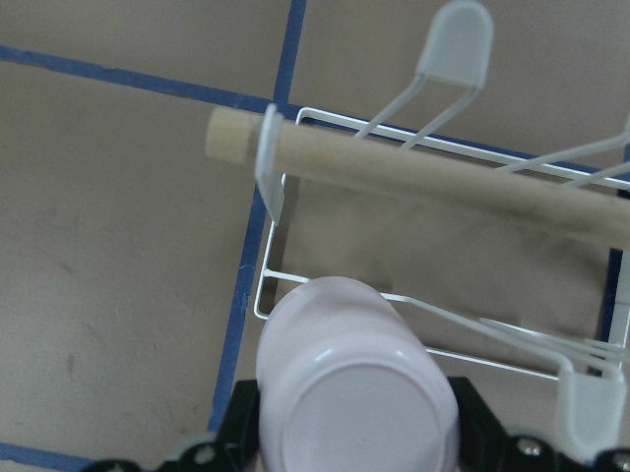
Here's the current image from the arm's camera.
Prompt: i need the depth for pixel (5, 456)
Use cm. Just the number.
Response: 26.9

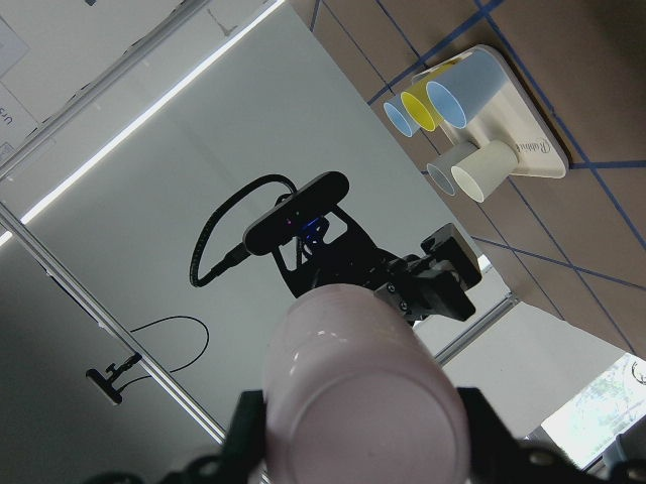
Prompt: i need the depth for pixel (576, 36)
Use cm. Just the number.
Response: 46.3

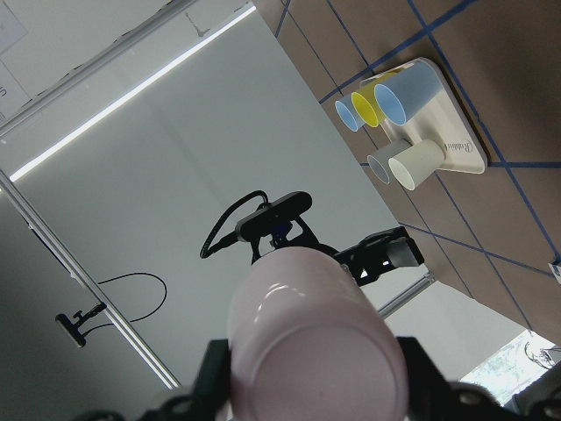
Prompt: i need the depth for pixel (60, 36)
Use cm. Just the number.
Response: 223.8

